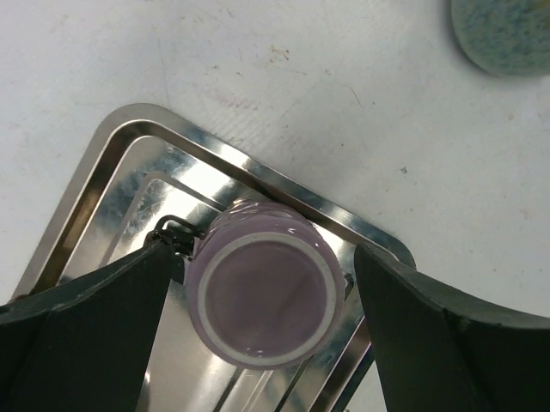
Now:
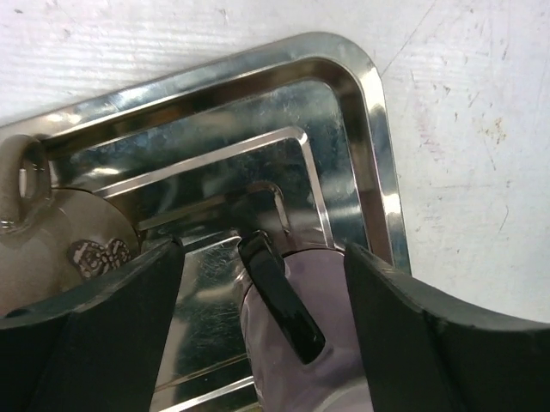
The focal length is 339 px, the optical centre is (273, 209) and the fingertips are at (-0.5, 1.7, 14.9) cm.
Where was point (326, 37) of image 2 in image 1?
[111, 117]
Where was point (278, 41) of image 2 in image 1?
[87, 149]
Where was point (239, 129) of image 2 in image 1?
[120, 202]
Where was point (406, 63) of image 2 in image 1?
[176, 81]
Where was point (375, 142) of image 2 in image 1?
[194, 139]
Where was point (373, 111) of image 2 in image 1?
[176, 125]
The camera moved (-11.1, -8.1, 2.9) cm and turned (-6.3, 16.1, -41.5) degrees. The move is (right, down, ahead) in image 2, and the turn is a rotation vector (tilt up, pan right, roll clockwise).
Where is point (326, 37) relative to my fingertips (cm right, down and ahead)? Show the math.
Same point in image 1: (111, 117)
Lens distortion: small
Corrected for the turn = (111, 117) rotated by (6.3, -16.1, 41.5) degrees = (117, -82)
Disparity in x = 117 - 326 = -209 px
Pixels from centre = 117 - 273 = -156 px
Depth = (focal length * move right - pixels from centre * move ahead) / disparity = (339 * (-11.1) - (-156) * 2.9) / (-209) = (-3762.9 - (-452.4)) / (-209) = -3310.5 / (-209) = 15.8 cm
Right of the camera = (x - centre x) * depth / focal length = (326 - 273) * 15.8 / 339 = 2.5 cm
Down from the camera = (y - centre y) * depth / focal length = (37 - 209) * 15.8 / 339 = -8.0 cm
From the fingertips = (right, down, depth) - fingertips = (2.5, -8.0, 15.8) - (-0.5, 1.7, 14.9) = (3.0, -9.7, 0.9) cm
Would closing now pinch that exact spot? no
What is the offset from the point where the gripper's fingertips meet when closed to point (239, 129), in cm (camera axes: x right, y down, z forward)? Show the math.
Same point in image 1: (120, 202)
Lens distortion: small
Corrected for the turn = (120, 202) rotated by (6.3, -16.1, 41.5) degrees = (58, 4)
Disparity in x = 58 - 239 = -181 px
Pixels from centre = 58 - 273 = -215 px
Depth = (focal length * move right - pixels from centre * move ahead) / disparity = (339 * (-11.1) - (-215) * 2.9) / (-181) = (-3762.9 - (-623.5)) / (-181) = -3139.4 / (-181) = 17.3 cm
Right of the camera = (x - centre x) * depth / focal length = (239 - 273) * 17.3 / 339 = -1.7 cm
Down from the camera = (y - centre y) * depth / focal length = (129 - 209) * 17.3 / 339 = -4.1 cm
From the fingertips = (right, down, depth) - fingertips = (-1.7, -4.1, 17.3) - (-0.5, 1.7, 14.9) = (-1.2, -5.8, 2.4) cm
Would closing now pinch that exact spot? no
